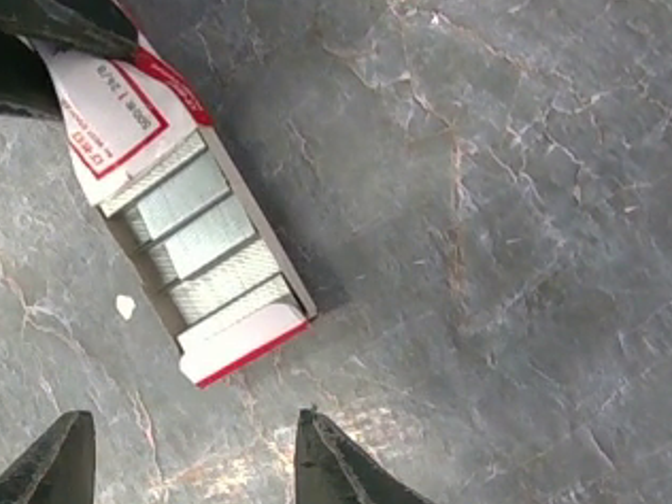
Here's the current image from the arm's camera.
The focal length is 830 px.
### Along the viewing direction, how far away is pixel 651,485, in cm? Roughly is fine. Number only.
20

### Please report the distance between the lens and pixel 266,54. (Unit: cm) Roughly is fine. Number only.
22

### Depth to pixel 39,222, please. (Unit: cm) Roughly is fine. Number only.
25

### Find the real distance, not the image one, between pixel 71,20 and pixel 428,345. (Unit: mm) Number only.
117

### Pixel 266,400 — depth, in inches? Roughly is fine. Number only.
9

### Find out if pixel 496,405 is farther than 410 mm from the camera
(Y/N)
N

